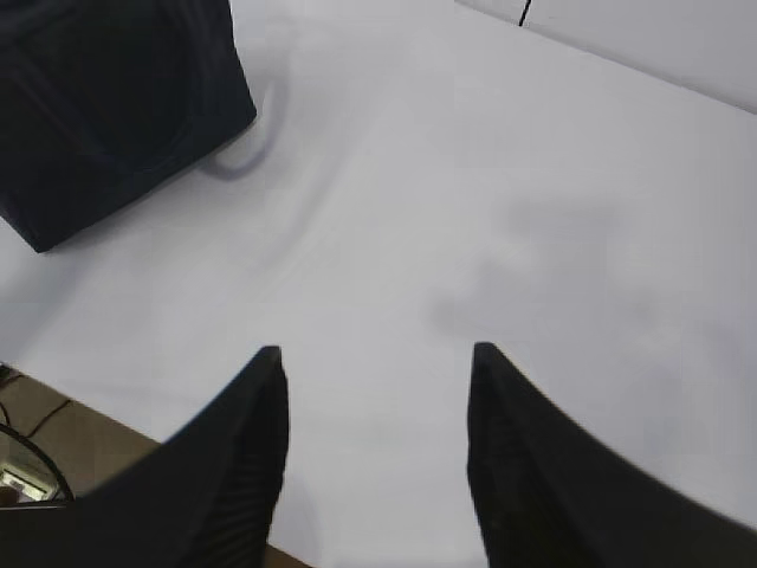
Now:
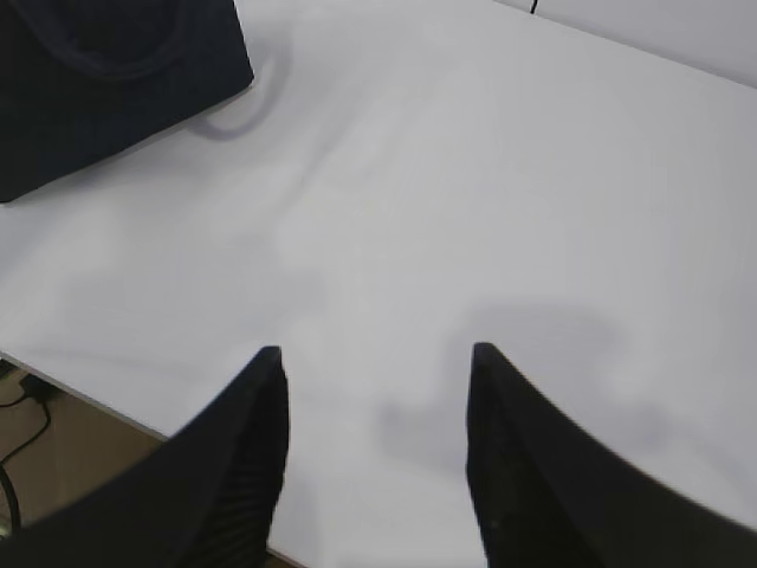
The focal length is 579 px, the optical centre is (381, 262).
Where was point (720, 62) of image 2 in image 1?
[700, 75]
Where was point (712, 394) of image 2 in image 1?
[657, 416]
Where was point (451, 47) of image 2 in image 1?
[441, 68]
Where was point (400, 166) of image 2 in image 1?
[392, 200]
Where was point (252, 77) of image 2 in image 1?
[255, 114]
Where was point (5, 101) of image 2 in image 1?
[40, 179]
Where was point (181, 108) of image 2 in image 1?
[192, 152]
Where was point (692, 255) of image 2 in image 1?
[652, 283]
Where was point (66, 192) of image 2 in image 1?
[95, 238]
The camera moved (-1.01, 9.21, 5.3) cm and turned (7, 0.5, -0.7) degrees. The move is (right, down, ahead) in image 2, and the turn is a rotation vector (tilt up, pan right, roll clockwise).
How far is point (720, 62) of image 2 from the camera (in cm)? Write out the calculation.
Match in image 1: (700, 75)
Lens distortion: small
Without the rotation = (700, 75) rotated by (-7, -0.5, 0.7) degrees = (686, 155)
Shift in y = 155 - 62 = 93 px
Pixels from centre = 155 - 262 = -107 px
Depth = (focal length × move down - pixels from centre × move ahead) / shift = (579 × 9.21 - (-107) × 5.3) / 93 = (5332.59 - (-567.1)) / 93 = 5899.69 / 93 = 63.4 cm
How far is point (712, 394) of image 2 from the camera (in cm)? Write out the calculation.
Match in image 1: (657, 416)
Lens distortion: small
Without the rotation = (657, 416) rotated by (-7, -0.5, 0.7) degrees = (660, 497)
Shift in y = 497 - 394 = 103 px
Pixels from centre = 497 - 262 = 235 px
Depth = (focal length × move down - pixels from centre × move ahead) / shift = (579 × 9.21 - 235 × 5.3) / 103 = (5332.59 - 1245.5) / 103 = 4087.09 / 103 = 39.7 cm
